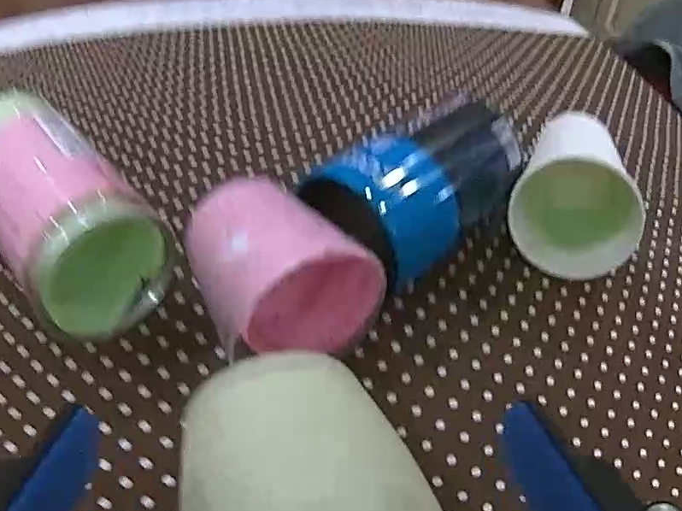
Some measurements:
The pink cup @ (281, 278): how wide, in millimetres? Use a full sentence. Measured across, the pink cup @ (281, 278) comes to 61 millimetres.
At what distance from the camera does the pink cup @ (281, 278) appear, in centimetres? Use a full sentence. Looking through the camera, the pink cup @ (281, 278) is about 18.1 centimetres away.
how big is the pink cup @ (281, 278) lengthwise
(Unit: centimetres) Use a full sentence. The longest visible dimension of the pink cup @ (281, 278) is 8.7 centimetres.
